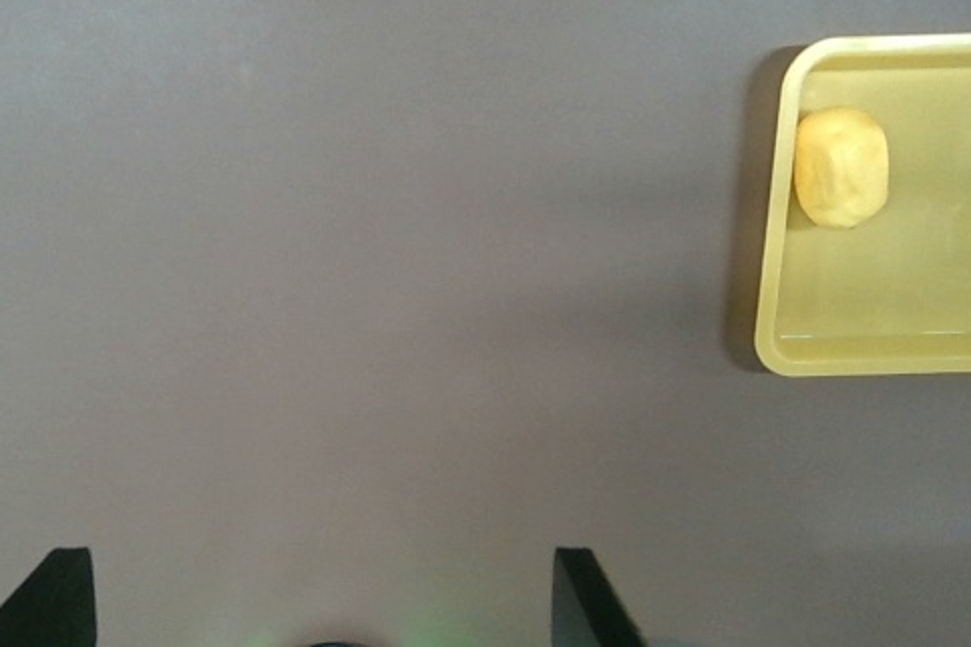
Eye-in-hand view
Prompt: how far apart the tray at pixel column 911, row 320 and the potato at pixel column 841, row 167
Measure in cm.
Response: 16.6cm

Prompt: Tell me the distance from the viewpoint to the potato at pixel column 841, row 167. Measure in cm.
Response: Its depth is about 55.2cm.

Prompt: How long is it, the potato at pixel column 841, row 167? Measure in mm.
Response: I'd guess 87mm.

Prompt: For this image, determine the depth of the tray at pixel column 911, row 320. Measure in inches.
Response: 24.6in, roughly.

